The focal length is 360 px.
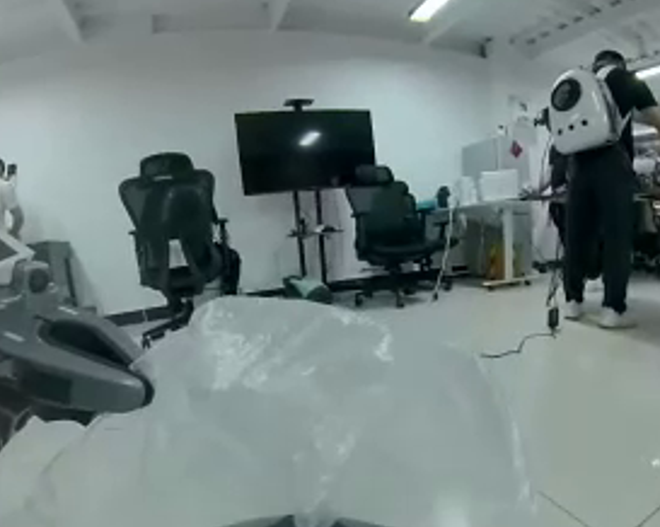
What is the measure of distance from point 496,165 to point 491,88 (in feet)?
4.320

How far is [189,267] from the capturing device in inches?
71.58

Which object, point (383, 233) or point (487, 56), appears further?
point (487, 56)

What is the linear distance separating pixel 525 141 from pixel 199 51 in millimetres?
3469

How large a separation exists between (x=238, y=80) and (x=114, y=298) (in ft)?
7.707

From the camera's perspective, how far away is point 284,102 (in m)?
3.541

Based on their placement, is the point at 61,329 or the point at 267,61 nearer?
the point at 61,329

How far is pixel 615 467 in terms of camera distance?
0.613 m

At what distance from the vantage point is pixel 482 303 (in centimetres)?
255.9

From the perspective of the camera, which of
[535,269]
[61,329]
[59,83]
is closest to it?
[61,329]

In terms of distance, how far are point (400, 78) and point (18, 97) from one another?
3.797 metres

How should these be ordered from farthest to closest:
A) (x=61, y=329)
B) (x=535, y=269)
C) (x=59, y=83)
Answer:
(x=535, y=269)
(x=59, y=83)
(x=61, y=329)

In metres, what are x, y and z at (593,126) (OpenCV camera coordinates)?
(1.256, -0.712, 1.574)

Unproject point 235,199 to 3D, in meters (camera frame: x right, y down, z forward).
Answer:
(-0.867, -0.611, 3.395)

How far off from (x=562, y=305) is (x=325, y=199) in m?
2.260

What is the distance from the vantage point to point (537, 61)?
4.257 metres

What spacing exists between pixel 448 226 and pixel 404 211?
0.474m

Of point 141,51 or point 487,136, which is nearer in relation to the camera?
point 141,51

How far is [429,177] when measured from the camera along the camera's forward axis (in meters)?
3.994

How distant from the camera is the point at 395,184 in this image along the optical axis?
342.1cm

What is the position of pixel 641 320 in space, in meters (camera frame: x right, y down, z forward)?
(1.807, 0.237, 1.747)

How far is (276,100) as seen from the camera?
3519mm

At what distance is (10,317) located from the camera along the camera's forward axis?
7.41 inches
